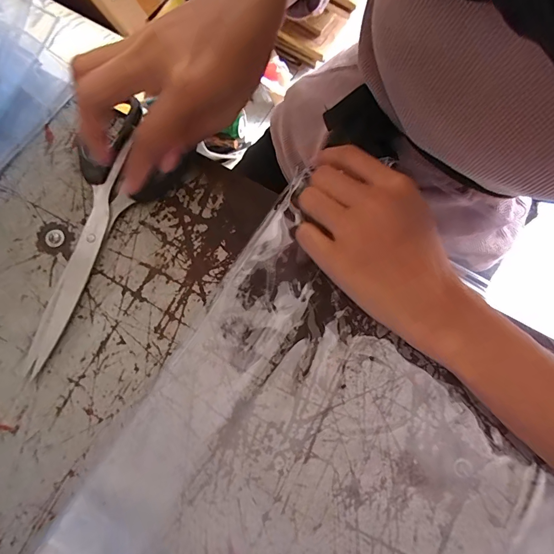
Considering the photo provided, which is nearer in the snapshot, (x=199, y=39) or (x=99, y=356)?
(x=199, y=39)

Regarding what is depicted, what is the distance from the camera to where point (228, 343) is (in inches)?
9.18

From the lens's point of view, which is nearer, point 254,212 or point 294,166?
point 254,212

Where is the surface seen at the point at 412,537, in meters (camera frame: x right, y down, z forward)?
(0.080, 0.154, 0.214)

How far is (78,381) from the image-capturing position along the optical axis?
0.745ft

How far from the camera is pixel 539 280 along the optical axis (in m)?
1.268

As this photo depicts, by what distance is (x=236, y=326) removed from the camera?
0.235 metres

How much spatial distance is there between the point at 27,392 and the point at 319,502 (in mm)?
192

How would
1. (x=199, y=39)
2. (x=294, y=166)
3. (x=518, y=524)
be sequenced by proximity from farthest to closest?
(x=294, y=166)
(x=518, y=524)
(x=199, y=39)

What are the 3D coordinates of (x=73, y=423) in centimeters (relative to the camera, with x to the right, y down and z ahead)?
(-12.5, 9.0, 22.2)

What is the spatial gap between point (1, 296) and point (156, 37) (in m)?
0.187

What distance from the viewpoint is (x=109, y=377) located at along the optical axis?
22.7 cm

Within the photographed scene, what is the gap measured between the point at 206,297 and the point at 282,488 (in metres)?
0.126

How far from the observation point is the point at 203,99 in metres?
0.199

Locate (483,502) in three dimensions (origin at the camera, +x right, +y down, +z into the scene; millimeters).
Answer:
(124, 136, 218)

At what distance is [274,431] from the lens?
0.224m

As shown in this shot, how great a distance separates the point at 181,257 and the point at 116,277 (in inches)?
1.77

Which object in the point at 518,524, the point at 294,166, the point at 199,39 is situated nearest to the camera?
the point at 199,39

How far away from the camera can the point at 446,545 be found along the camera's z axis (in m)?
0.214

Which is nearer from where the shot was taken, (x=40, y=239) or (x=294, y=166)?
(x=40, y=239)

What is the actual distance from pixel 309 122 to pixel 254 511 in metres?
0.362

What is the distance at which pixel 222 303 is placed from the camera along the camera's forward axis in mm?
237

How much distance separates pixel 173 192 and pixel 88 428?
6.35 inches
